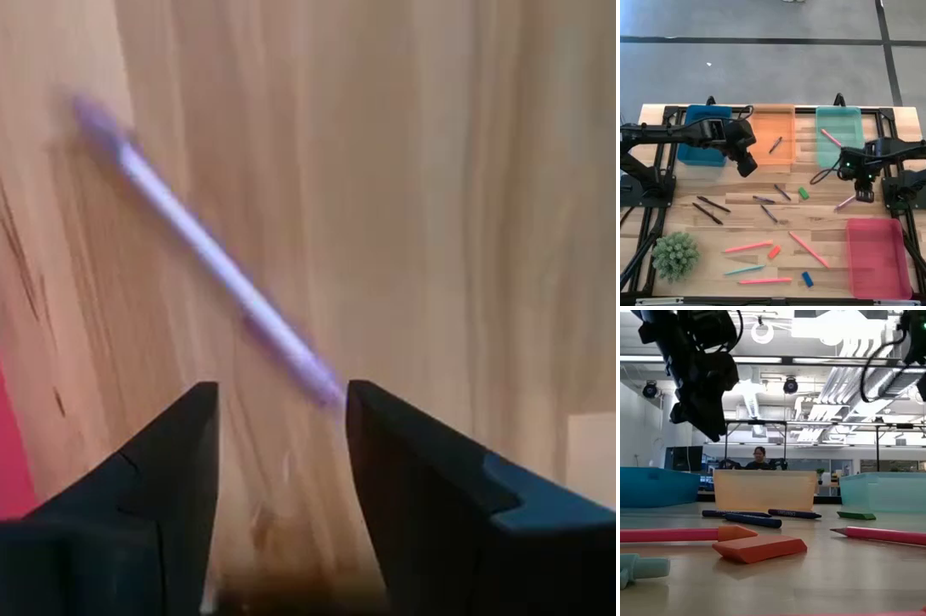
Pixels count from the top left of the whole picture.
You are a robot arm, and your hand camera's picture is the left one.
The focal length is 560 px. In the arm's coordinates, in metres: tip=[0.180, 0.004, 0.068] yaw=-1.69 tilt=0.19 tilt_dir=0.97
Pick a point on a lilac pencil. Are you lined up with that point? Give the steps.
Lilac pencil: at (209, 257)
Going straight down, the gripper lands at: (311, 298)
Offset right in the picture ≈ -0.035 m
Offset up in the picture ≈ 0.013 m
Picture right, in the arm's axes = (cos(yaw), sin(yaw)) = (cos(-1.69), sin(-1.69)) = (-0.119, -0.993)
Picture up, in the arm's axes = (-sin(yaw), cos(yaw)) = (0.993, -0.119)
Move = offset right × picture right + offset up × picture up = -0.035 × (-0.119, -0.993) + 0.013 × (0.993, -0.119) = (0.017, 0.033) m
Goal = tip + move = (0.180, 0.004) + (0.017, 0.033) = (0.197, 0.037) m
Length of the move = √(0.017² + 0.033²) = 0.037 m
Lined up (within 0.02 m)? 0.037 ≥ 0.02, so no
